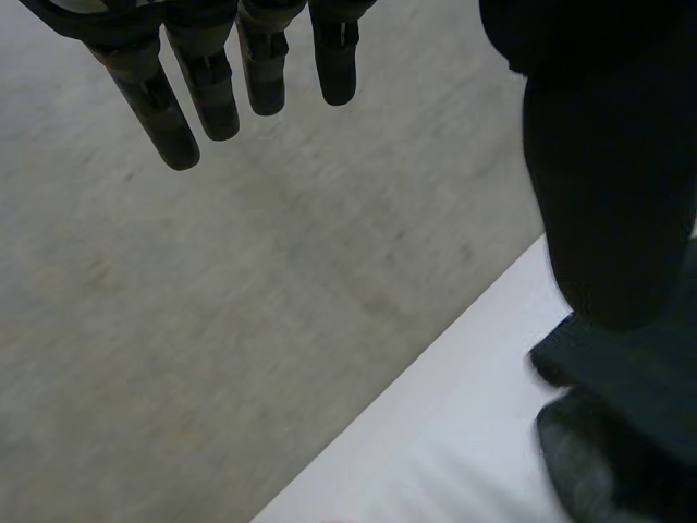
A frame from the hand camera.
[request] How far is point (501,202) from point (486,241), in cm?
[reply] 7.9 cm
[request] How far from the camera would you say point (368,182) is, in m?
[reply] 0.701 m
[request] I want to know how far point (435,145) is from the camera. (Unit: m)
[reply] 0.738 m
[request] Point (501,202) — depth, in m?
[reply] 0.760 m
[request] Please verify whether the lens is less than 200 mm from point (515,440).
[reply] no
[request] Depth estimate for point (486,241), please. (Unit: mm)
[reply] 746 mm
